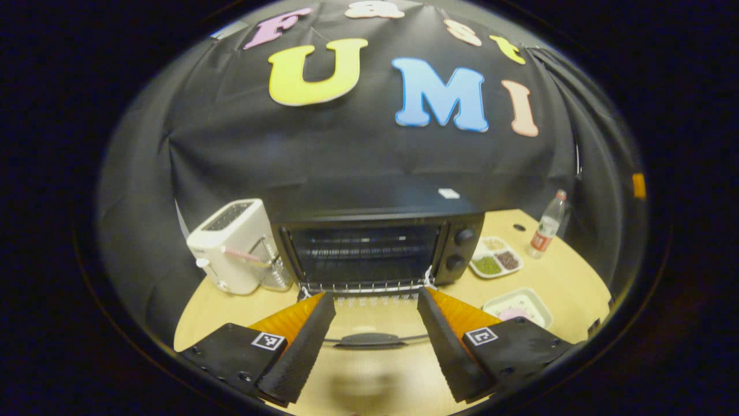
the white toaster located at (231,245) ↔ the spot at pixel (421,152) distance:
0.577 m
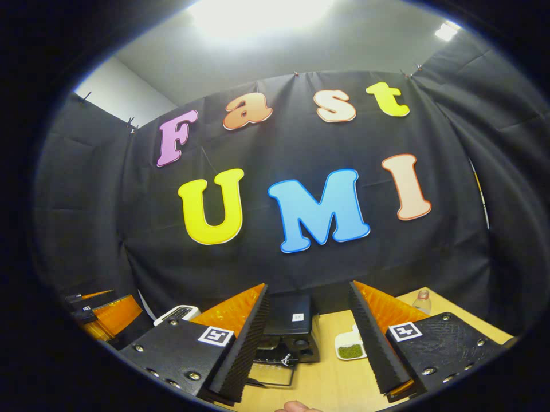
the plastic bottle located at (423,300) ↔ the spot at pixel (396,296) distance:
0.346 m
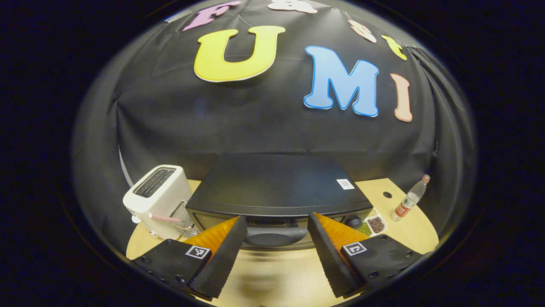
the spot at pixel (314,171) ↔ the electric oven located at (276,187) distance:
0.115 m
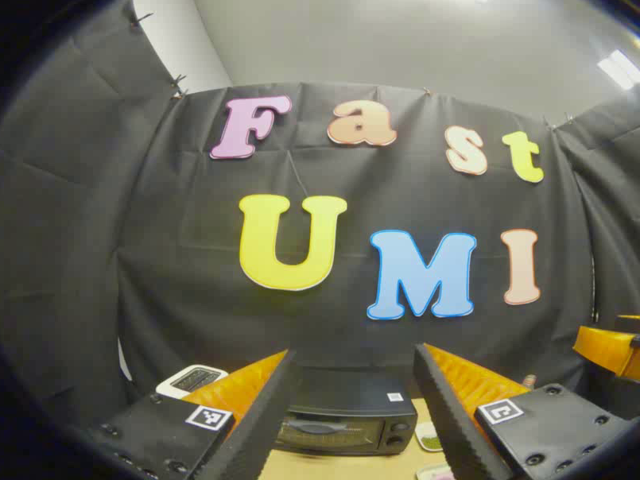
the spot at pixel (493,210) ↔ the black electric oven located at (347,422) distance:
0.865 m
